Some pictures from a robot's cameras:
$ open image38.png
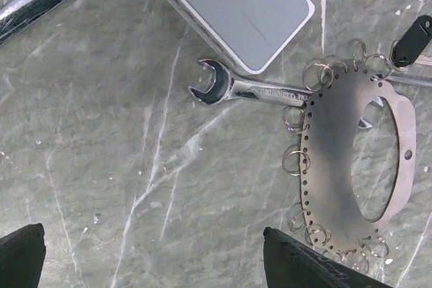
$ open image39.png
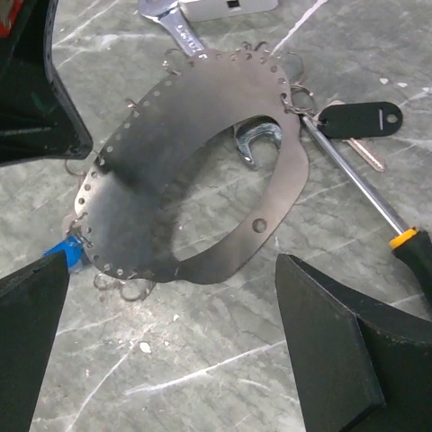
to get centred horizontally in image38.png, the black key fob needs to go left.
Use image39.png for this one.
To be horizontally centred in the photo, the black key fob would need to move left.
